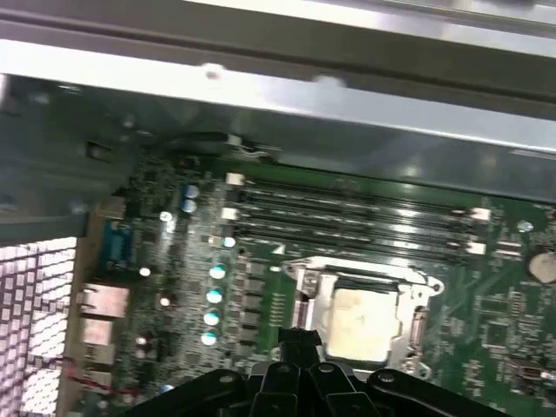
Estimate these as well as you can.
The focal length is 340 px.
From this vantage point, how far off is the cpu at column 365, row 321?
I'd estimate 21.4 centimetres.
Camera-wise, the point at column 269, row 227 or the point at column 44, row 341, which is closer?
The point at column 44, row 341 is nearer the lens.
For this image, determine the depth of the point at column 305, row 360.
Looks like 12.4 centimetres.
